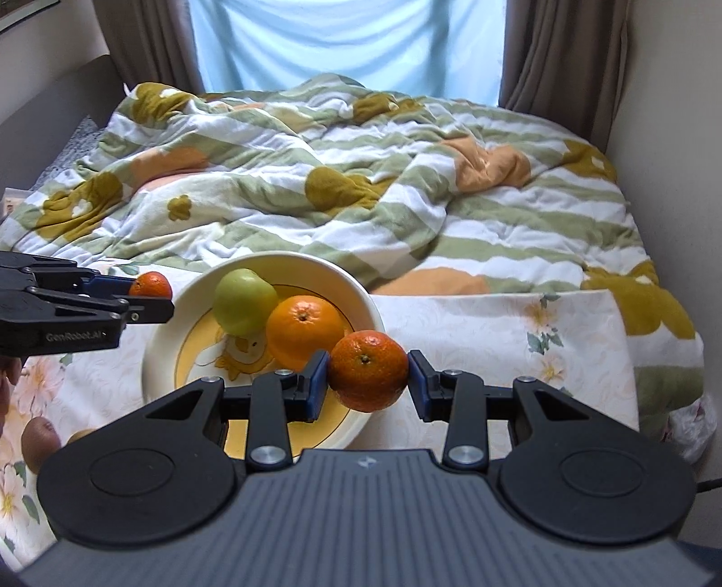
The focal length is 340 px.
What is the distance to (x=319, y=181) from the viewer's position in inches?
24.84

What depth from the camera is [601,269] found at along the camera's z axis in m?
0.52

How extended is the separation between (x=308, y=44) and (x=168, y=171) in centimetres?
81.0

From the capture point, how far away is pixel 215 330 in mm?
270

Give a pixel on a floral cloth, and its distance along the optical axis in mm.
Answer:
(497, 330), 272 mm

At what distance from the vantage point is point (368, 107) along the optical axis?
910mm

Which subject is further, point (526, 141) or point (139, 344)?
point (526, 141)

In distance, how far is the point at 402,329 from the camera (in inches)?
10.85

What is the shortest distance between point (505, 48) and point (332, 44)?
66.2 cm

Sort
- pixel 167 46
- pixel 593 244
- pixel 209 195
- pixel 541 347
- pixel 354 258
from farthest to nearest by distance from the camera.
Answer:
pixel 167 46 > pixel 209 195 > pixel 593 244 > pixel 354 258 > pixel 541 347

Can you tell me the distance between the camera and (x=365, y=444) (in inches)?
8.48

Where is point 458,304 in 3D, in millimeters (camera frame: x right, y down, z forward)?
(85, 23, 301)

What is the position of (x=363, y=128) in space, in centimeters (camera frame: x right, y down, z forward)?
(-0.8, -42.5, 88.1)

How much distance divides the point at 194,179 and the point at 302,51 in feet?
2.78

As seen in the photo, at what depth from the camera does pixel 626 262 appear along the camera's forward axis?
1.659ft

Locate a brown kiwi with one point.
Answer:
(39,437)

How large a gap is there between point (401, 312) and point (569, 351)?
0.509ft

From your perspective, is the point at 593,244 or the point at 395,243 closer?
the point at 395,243

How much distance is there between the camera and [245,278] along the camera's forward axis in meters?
0.24
